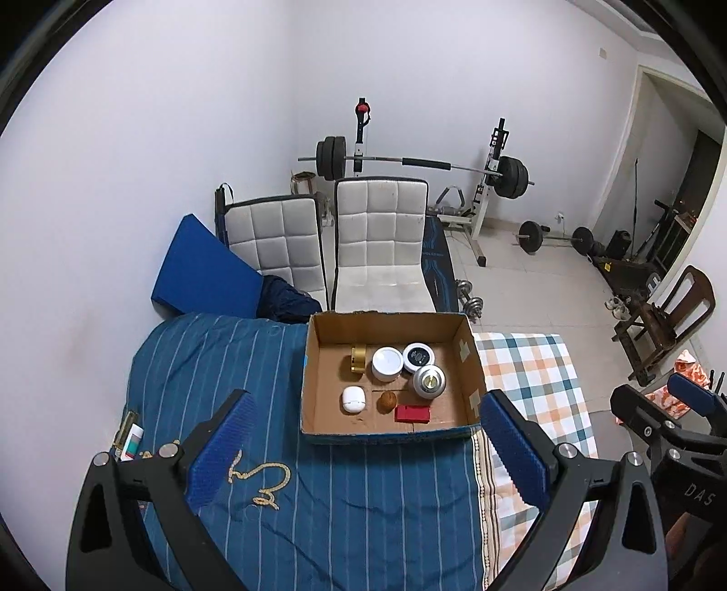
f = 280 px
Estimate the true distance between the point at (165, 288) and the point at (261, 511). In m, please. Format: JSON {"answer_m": 0.622}
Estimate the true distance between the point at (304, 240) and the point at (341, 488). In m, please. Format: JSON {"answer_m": 0.888}
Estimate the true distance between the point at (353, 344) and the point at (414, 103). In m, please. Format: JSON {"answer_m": 1.911}
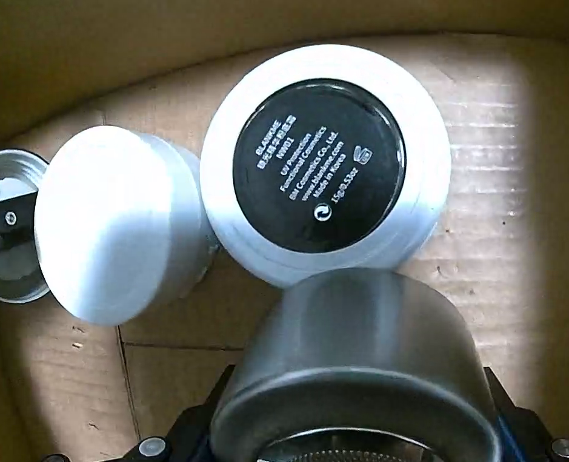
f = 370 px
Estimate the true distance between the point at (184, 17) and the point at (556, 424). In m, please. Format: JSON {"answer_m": 0.194}
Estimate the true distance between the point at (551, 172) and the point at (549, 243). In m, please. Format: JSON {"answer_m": 0.024}
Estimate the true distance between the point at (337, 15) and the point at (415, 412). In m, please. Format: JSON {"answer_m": 0.111}
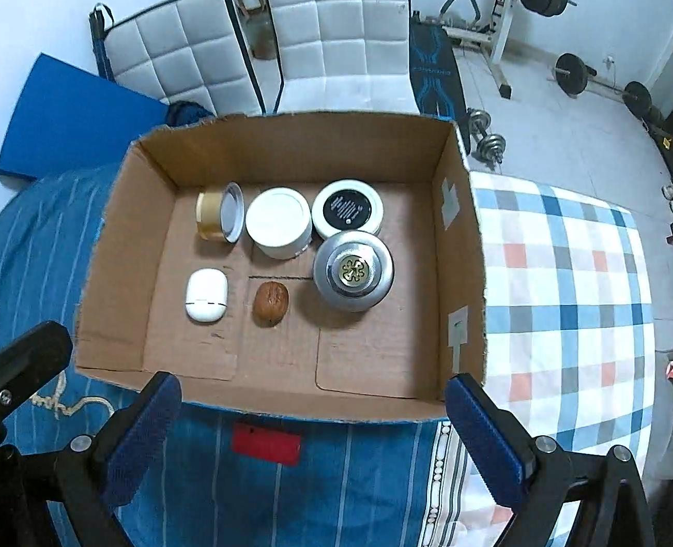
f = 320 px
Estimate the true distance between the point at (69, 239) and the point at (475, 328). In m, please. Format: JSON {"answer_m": 0.544}
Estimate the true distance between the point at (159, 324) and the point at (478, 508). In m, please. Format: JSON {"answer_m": 0.418}
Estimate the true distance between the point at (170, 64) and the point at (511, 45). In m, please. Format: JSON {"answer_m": 2.127}
